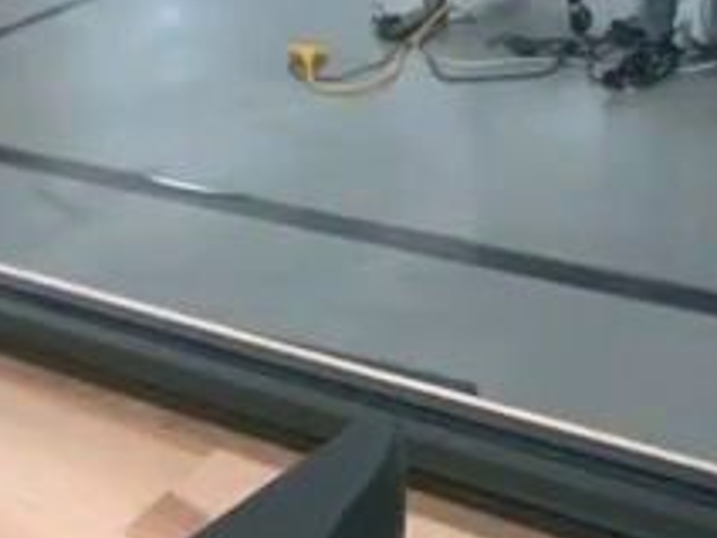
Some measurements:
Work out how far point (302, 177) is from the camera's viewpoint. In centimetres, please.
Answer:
The camera is 252.1 cm from point (302, 177).
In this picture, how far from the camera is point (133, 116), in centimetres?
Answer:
I'd estimate 297.4 cm.
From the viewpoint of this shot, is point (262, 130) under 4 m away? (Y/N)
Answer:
Y
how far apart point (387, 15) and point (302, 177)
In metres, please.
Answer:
1.038 m
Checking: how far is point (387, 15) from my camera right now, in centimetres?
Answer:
The depth is 336.5 cm.
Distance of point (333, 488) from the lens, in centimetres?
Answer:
Point (333, 488) sits about 8.9 cm away.
